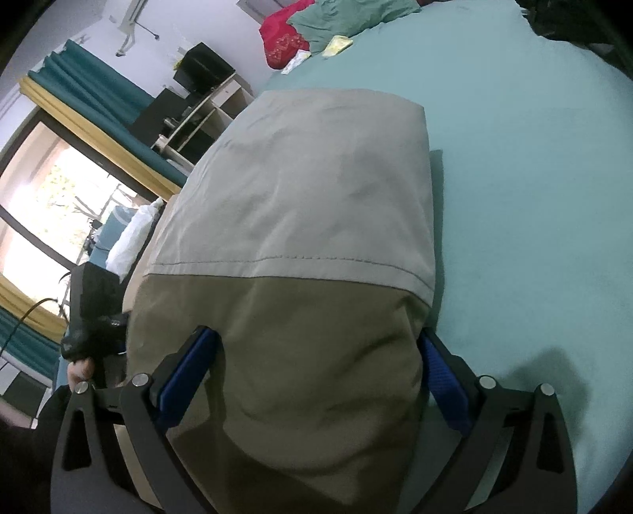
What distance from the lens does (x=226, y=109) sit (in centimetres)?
164.6

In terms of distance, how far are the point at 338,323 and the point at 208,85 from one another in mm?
2071

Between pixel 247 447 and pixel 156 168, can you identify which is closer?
pixel 247 447

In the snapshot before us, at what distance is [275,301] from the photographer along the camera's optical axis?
0.095 meters

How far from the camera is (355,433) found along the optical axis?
0.071 m

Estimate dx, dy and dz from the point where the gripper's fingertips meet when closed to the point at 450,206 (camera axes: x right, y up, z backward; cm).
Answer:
(8.2, 7.1, -0.3)

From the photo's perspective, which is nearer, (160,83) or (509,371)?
(509,371)

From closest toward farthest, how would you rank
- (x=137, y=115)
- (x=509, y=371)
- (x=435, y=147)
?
(x=509, y=371), (x=435, y=147), (x=137, y=115)

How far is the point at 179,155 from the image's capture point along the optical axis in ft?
4.346

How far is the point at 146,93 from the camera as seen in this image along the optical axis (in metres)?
1.237

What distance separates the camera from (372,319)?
84mm

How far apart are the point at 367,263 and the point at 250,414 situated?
0.255 feet

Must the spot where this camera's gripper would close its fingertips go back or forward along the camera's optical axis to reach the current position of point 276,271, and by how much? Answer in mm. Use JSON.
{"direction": "back", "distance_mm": 30}

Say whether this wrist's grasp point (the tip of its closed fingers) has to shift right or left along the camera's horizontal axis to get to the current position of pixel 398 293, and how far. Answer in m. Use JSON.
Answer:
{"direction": "right", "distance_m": 0.030}

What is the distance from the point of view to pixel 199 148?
164.5cm

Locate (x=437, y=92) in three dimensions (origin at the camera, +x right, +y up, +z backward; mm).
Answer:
(129, 181, -189)

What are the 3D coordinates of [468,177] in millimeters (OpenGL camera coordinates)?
(100, 56, -131)

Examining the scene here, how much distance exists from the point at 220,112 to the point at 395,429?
6.339 feet

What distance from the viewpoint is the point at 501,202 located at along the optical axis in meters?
0.109

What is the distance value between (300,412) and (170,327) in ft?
0.273

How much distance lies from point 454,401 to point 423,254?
0.061m

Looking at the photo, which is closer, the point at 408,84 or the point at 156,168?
the point at 408,84

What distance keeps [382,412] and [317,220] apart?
8.1cm

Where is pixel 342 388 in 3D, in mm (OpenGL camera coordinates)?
(9, -46, -79)

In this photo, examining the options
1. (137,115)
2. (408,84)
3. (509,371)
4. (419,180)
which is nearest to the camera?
(509,371)

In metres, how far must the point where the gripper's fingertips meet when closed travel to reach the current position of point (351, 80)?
0.424

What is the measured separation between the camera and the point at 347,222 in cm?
9.8
